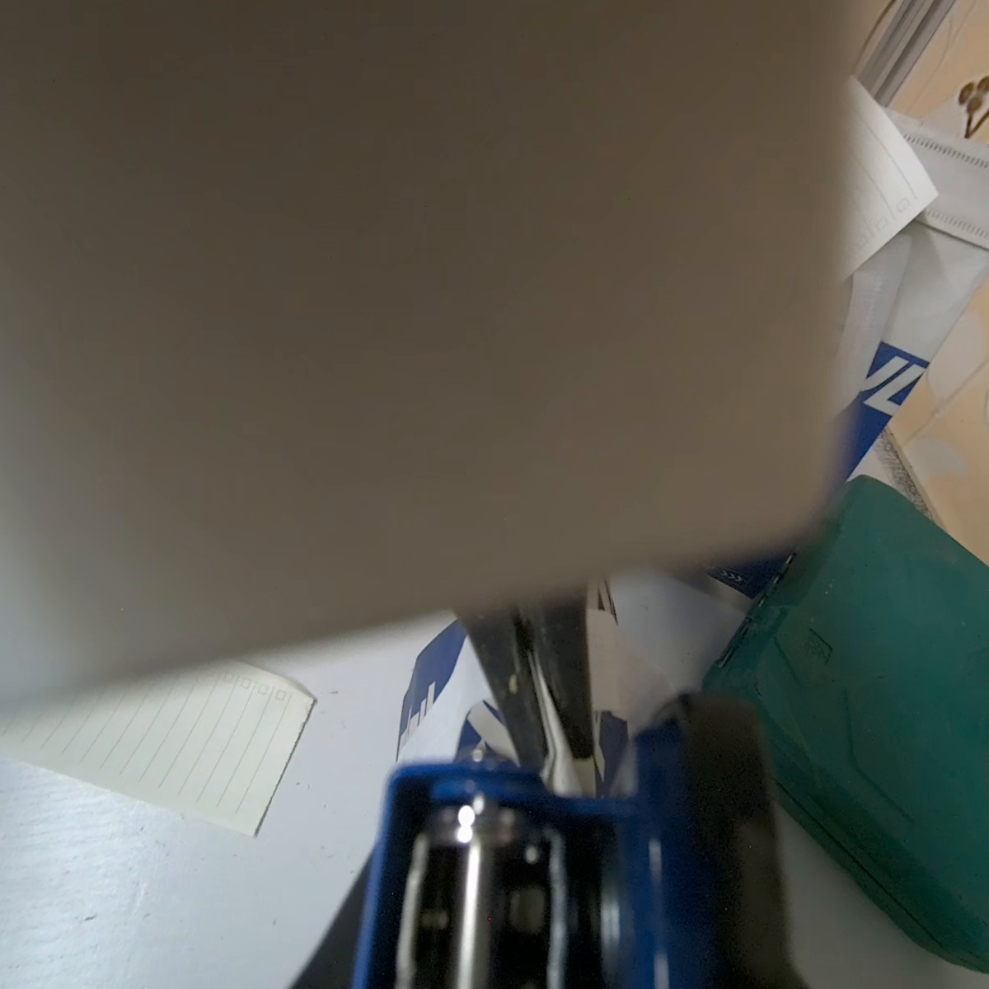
Relative to the gripper, the thin white receipt @ (x=186, y=739) is on the left.
Along the gripper's pointing direction, the thin white receipt @ (x=186, y=739) lies ahead of the fingertips by 139 mm.
